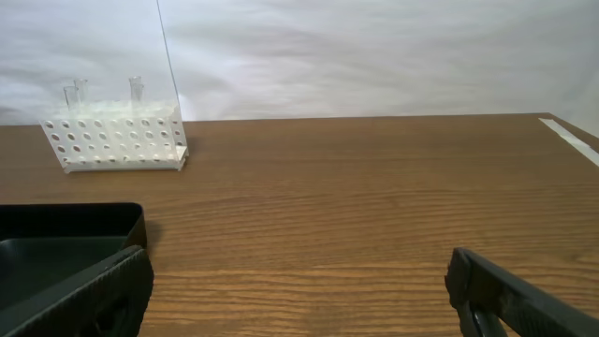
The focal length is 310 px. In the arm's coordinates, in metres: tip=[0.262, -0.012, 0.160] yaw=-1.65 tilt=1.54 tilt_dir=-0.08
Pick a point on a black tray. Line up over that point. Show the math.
Black tray: at (65, 241)
Where the gripper would land: below the picture
Gap right in the picture ≈ -0.266 m
Gap up in the picture ≈ 0.181 m
Picture right, in the arm's axes = (cos(yaw), sin(yaw)) = (cos(-1.65), sin(-1.65)) = (-0.079, -0.997)
Picture up, in the arm's axes = (-sin(yaw), cos(yaw)) = (0.997, -0.079)
Move = gap right × picture right + gap up × picture up = -0.266 × (-0.079, -0.997) + 0.181 × (0.997, -0.079) = (0.201, 0.251) m
Target = tip + move = (0.262, -0.012) + (0.201, 0.251) = (0.463, 0.239) m
Distance to move = √(0.201² + 0.251²) = 0.322 m
Lined up before the move (within 0.02 m)? 0.322 ≥ 0.02, so no
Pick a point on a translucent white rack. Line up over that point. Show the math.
Translucent white rack: at (107, 135)
Where the gripper would land: below the picture
Gap right in the picture ≈ -0.284 m
Gap up in the picture ≈ 0.333 m
Picture right, in the arm's axes = (cos(yaw), sin(yaw)) = (cos(-1.65), sin(-1.65)) = (-0.079, -0.997)
Picture up, in the arm's axes = (-sin(yaw), cos(yaw)) = (0.997, -0.079)
Move = gap right × picture right + gap up × picture up = -0.284 × (-0.079, -0.997) + 0.333 × (0.997, -0.079) = (0.354, 0.257) m
Target = tip + move = (0.262, -0.012) + (0.354, 0.257) = (0.616, 0.245) m
Distance to move = √(0.354² + 0.257²) = 0.437 m
Lined up before the move (within 0.02 m)? 0.437 ≥ 0.02, so no
